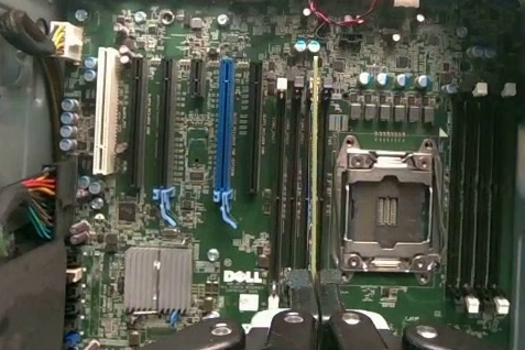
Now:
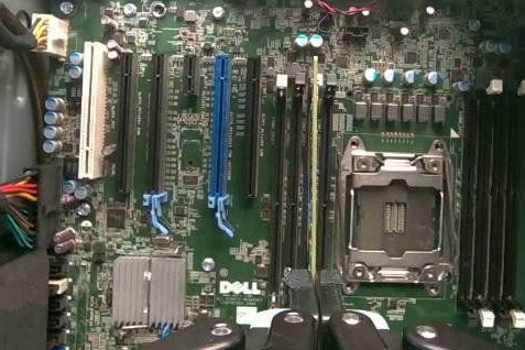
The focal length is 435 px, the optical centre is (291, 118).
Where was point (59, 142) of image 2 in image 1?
[75, 140]
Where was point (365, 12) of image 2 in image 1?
[360, 20]
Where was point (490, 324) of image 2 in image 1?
[475, 310]
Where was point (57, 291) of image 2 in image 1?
[73, 279]
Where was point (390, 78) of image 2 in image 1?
[383, 81]
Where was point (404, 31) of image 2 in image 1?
[396, 37]
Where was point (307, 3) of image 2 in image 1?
[305, 12]
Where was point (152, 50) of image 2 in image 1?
[161, 54]
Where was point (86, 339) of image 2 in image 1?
[99, 324]
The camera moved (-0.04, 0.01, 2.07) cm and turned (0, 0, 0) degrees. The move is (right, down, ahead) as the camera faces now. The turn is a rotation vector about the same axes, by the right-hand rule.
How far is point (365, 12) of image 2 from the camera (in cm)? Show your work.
In image 1: (360, 20)
Lens distortion: small
Without the rotation = (360, 20) rotated by (0, 0, 0) degrees = (360, 20)
Disparity in y = 20 - 12 = 8 px, too small to triangulate
Depth by eye ~ 28.0 cm
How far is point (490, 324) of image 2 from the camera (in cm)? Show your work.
In image 1: (475, 310)
Lens distortion: small
Without the rotation = (475, 310) rotated by (0, 0, 0) degrees = (475, 310)
Disparity in x = 475 - 490 = -15 px
Pixels from centre = 475 - 291 = 184 px
Depth = (focal length * move right - pixels from centre * move ahead) / disparity = (435 * (-0.04) - 184 * 2.07) / (-15) = (-17.4 - 380.88) / (-15) = -398.28 / (-15) = 26.6 cm
